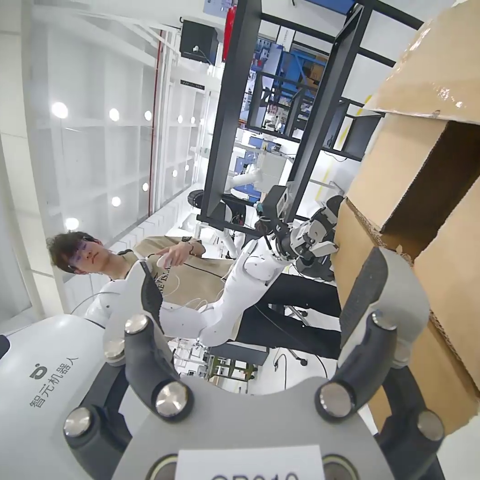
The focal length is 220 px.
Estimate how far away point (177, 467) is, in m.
0.04
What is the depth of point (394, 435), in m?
0.06
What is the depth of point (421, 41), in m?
0.22
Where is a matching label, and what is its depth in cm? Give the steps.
Pixel: (250, 464)
Edges: (177, 462), (322, 462)
Size in pixels = 322 - 177 = 145 px
True size ≈ 3.1 cm
Distance from the camera = focal length * true size / size in pixels = 220 * 3.1 / 145 = 4.7 cm
